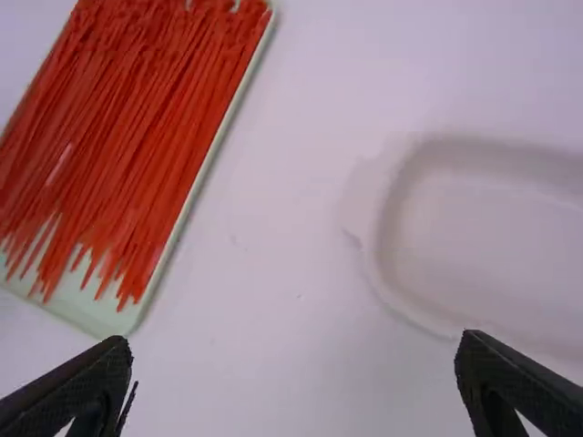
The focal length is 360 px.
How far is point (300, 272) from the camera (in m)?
0.293
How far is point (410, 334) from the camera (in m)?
0.262
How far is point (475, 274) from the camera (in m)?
0.262
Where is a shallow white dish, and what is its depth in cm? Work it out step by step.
Location: (492, 246)
Edges: (449, 337), (490, 138)
Apparent size = sqrt((490 - 449)**2 + (337 - 138)**2) = 203 px
Actual size ~ 14.1 cm
Depth = focal length * actual size / apparent size = 360 * 14.1 / 203 = 25.0 cm
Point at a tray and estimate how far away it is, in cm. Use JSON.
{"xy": [92, 314], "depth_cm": 32.2}
